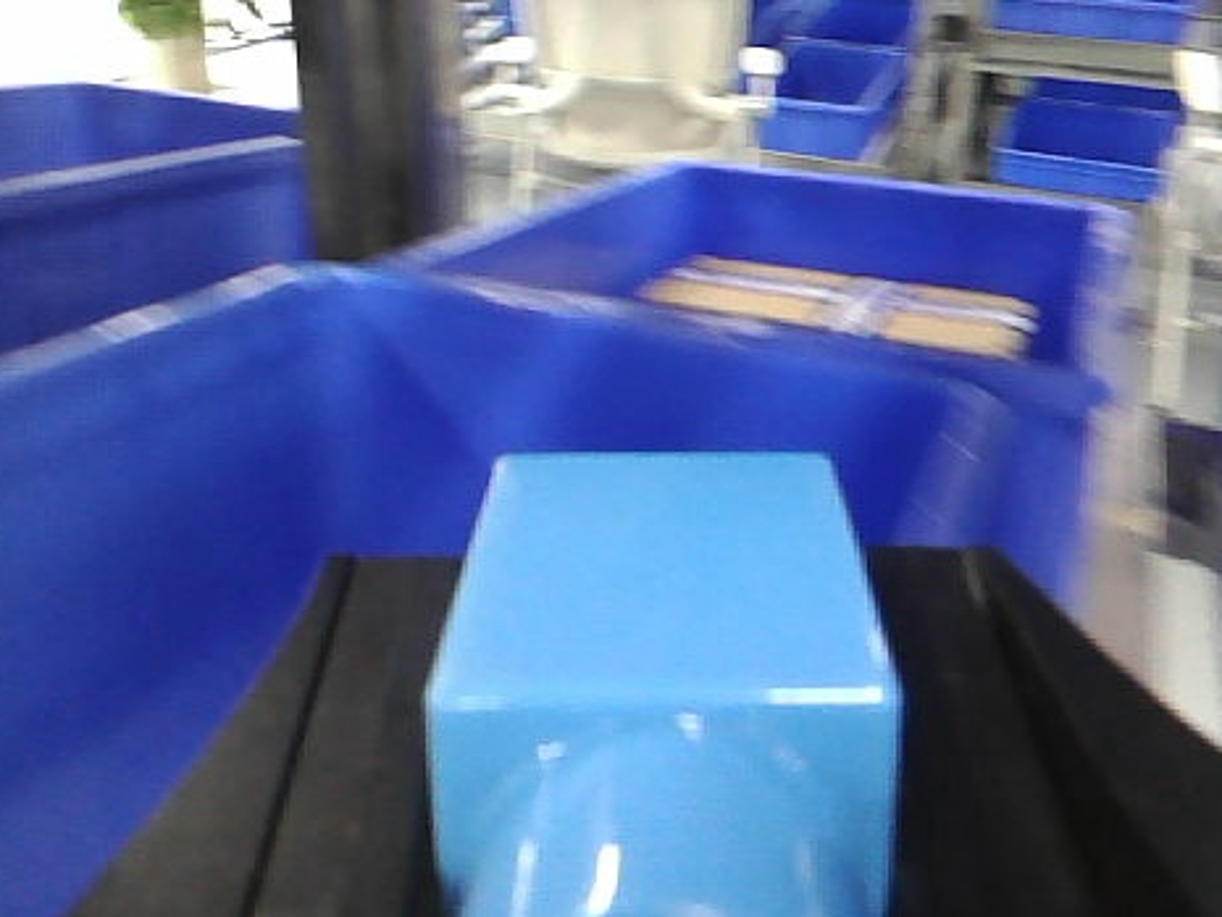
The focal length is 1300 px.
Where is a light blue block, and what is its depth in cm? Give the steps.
Pixel: (663, 692)
Edge pixels: (429, 710), (900, 710)
Span in the image = 900 - 429 = 471 px
Real span: about 3.1 cm
Distance from the camera = focal length * real span / span in the image = 1300 * 3.1 / 471 = 8.6 cm
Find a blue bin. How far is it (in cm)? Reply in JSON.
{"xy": [95, 203], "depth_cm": 75.0}
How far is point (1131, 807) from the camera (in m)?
0.078
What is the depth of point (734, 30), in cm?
216.2
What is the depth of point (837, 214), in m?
0.966
